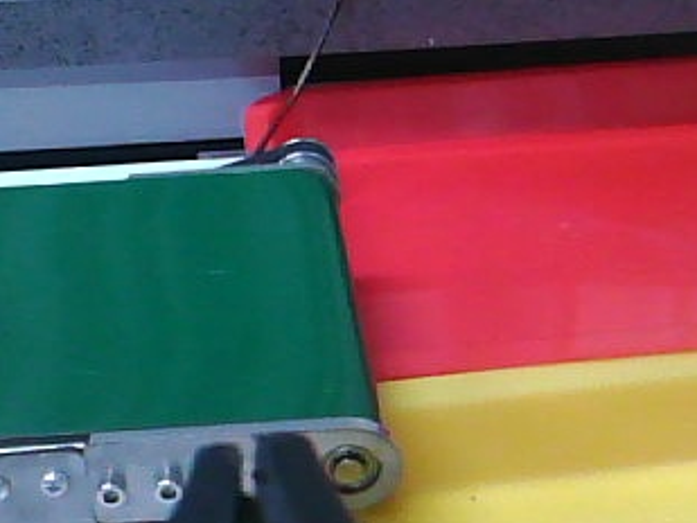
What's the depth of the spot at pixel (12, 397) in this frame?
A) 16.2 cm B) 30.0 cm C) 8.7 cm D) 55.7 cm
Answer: B)
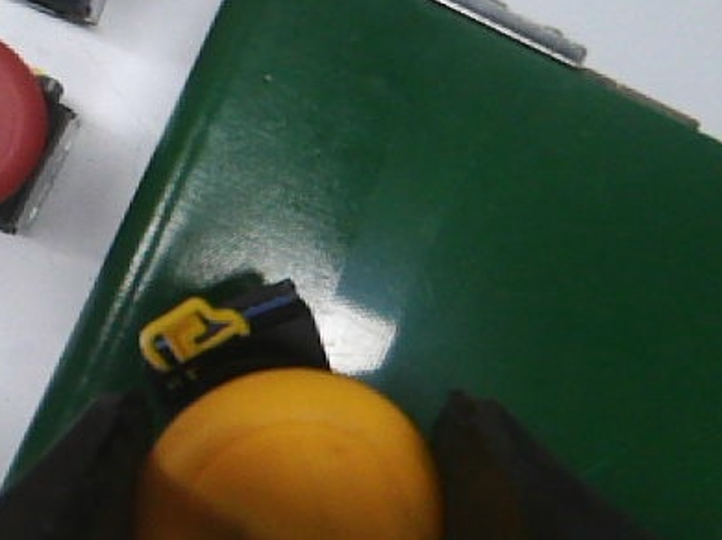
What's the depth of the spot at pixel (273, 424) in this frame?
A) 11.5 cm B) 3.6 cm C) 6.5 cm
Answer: A)
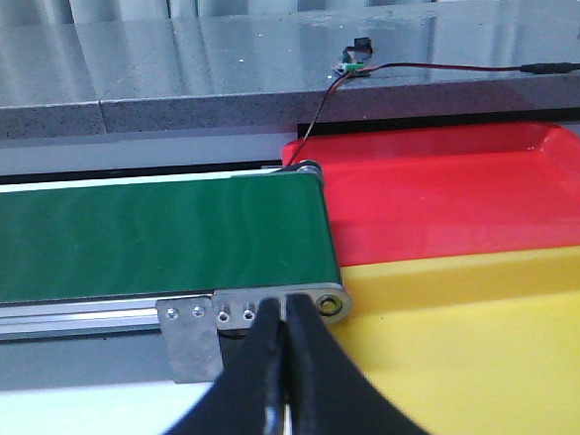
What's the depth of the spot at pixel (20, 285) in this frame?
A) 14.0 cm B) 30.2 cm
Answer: B)
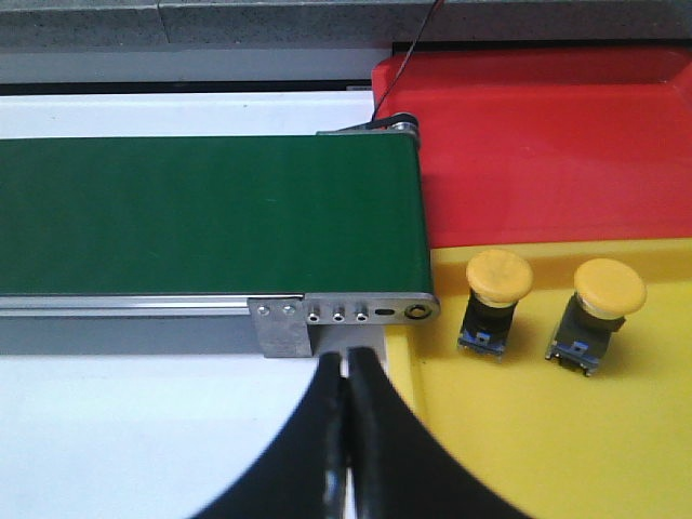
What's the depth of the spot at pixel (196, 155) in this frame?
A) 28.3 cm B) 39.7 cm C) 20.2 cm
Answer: B)
